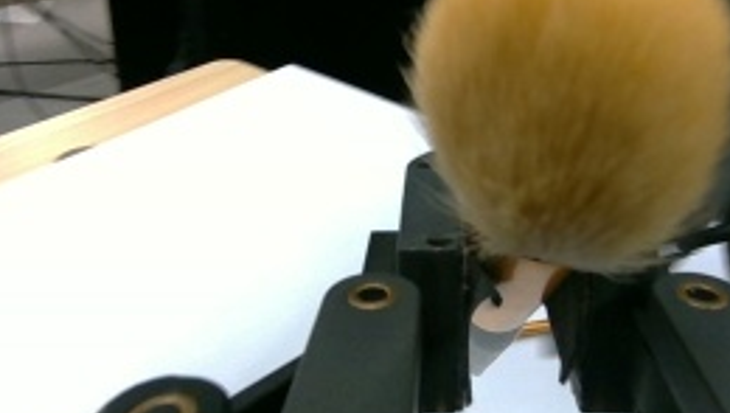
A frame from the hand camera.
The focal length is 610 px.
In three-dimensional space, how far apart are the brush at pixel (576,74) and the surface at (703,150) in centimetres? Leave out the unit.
1.6
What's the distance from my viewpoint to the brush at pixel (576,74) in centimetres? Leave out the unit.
5.5
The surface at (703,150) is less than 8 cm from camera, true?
Yes.
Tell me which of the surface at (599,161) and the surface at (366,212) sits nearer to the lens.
surface at (599,161)
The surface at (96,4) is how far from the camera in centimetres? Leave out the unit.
193.6
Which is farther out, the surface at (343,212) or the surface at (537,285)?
surface at (343,212)
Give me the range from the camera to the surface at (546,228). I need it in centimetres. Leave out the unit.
6.4
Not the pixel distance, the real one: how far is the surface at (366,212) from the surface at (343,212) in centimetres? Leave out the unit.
1.8
